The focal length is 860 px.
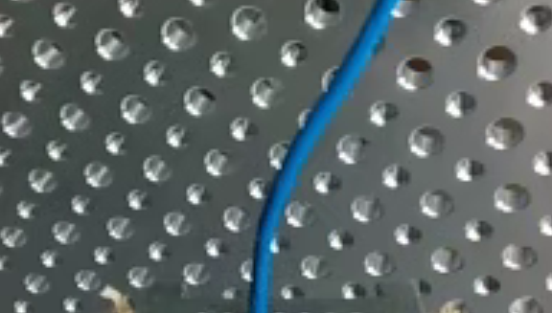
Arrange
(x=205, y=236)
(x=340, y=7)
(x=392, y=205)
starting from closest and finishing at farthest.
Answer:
1. (x=340, y=7)
2. (x=392, y=205)
3. (x=205, y=236)

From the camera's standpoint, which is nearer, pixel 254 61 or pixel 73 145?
pixel 254 61

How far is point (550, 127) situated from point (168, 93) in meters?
0.10

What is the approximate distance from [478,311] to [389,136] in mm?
66

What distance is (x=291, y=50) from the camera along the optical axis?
0.765 feet

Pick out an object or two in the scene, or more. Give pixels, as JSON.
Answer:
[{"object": "blue cable", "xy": [303, 130]}]

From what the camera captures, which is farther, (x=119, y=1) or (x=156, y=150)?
(x=156, y=150)

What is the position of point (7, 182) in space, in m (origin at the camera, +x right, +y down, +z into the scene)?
(-0.085, 0.008, 0.275)

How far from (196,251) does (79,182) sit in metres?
0.04

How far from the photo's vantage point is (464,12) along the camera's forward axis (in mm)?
215

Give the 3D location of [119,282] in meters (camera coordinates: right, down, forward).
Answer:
(-0.053, 0.043, 0.288)

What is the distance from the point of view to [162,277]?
0.926 feet

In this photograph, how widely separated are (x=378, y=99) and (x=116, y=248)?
0.10 m

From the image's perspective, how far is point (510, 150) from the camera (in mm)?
231

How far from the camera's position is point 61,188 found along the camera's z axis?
271 millimetres

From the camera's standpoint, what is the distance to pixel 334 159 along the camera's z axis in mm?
244

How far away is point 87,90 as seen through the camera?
250mm

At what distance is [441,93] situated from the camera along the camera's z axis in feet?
0.74
